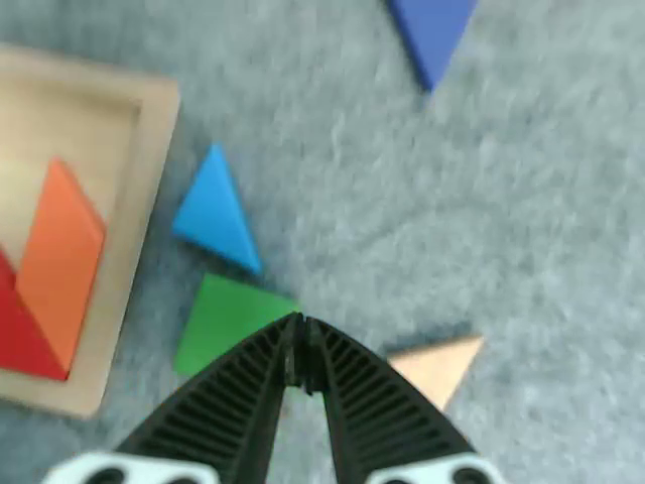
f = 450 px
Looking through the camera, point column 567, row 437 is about 16.1 centimetres away.
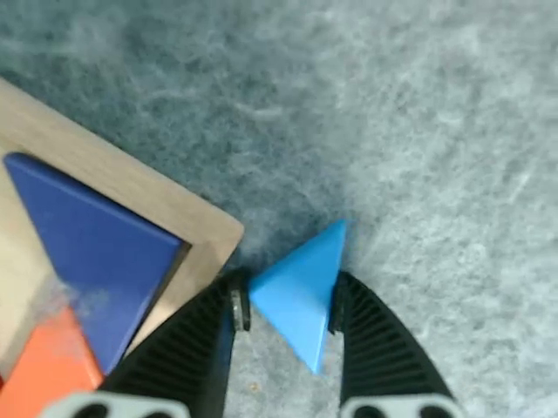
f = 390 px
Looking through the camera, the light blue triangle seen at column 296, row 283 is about 11.0 centimetres away.
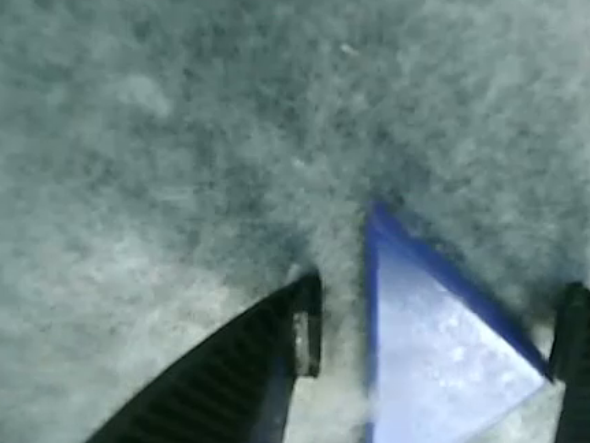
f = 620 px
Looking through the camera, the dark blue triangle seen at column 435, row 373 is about 11.1 centimetres away.
